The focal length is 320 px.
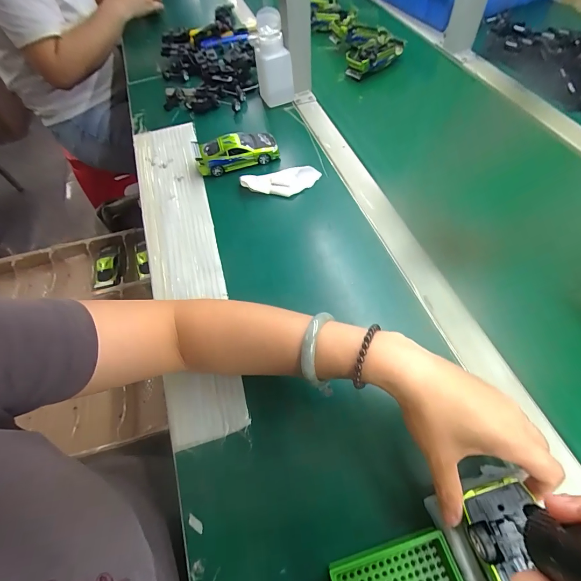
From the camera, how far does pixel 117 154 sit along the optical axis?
944 millimetres

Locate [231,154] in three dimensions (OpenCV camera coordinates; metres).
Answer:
(-0.090, -0.209, 0.492)

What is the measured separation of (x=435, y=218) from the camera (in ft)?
2.922

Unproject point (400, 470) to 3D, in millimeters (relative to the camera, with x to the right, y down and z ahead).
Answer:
(99, 161, 287)

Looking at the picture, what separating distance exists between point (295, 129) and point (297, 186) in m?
0.168

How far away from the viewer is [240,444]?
31.0 cm

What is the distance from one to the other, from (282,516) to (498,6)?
3.421 ft

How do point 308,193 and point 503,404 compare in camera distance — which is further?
point 308,193

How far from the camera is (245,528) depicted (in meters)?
0.278

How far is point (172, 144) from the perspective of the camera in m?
0.569

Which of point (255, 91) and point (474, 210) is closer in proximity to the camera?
point (255, 91)

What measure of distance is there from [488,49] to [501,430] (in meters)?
0.716

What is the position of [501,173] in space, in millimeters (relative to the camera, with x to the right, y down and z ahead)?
(513, -285, 780)

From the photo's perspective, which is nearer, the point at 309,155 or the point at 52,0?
the point at 309,155

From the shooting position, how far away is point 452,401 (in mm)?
224

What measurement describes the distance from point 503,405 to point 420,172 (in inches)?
29.55

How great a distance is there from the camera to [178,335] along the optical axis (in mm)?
294

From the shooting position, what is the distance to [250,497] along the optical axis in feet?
0.951

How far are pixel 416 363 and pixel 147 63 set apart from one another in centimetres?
97.2

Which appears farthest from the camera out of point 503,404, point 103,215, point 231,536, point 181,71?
point 103,215

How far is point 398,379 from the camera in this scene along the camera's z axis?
0.765ft

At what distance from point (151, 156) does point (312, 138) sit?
0.280 metres

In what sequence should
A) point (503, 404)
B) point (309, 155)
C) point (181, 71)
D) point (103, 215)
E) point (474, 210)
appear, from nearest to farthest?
point (503, 404), point (309, 155), point (181, 71), point (474, 210), point (103, 215)
